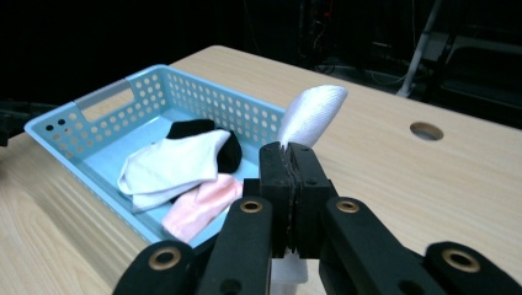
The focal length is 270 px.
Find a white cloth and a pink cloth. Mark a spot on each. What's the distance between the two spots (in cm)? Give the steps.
White cloth: at (175, 162), depth ≈ 33.5 cm
Pink cloth: at (203, 202), depth ≈ 31.1 cm
Gap in the image plane ≈ 6.0 cm
Depth gap = 33.5 − 31.1 = 2.4 cm
Straight-line distance = √(gap in the image plane² + depth gap²) = √(6.0² + 2.4²) = 6.5 cm
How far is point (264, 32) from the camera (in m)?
1.59
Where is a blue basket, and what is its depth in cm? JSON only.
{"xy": [91, 144], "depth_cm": 39.5}
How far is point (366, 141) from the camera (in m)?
0.41
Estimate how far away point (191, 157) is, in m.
0.33
